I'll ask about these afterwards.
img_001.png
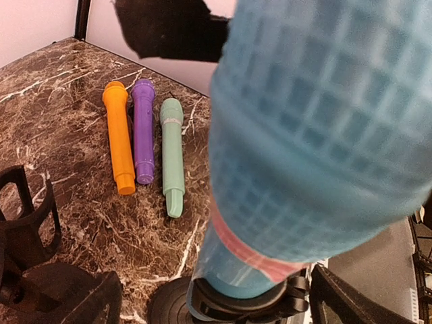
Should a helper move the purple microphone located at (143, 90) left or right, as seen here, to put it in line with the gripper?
Right
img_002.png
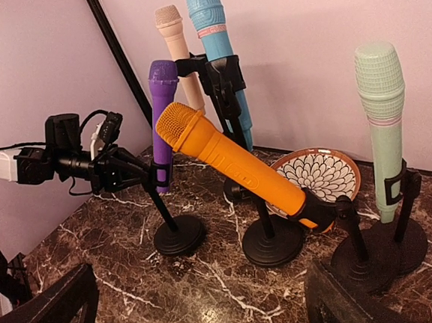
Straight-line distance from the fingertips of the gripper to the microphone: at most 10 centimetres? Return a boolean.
False
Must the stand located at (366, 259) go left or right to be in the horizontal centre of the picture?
Left
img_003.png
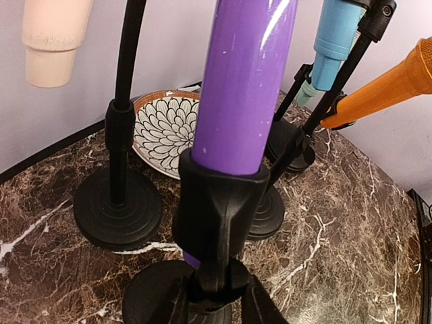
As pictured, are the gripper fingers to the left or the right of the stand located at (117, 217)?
Right
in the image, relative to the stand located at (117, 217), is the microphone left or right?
Right
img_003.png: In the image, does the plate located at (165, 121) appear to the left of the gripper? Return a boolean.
True
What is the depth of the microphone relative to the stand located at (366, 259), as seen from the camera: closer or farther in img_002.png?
Closer
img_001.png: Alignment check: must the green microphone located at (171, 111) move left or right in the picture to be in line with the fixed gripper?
Right
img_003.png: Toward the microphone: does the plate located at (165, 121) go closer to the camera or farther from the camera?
Closer
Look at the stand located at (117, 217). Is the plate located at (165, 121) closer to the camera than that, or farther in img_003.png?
Farther
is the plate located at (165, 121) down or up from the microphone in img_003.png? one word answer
Down
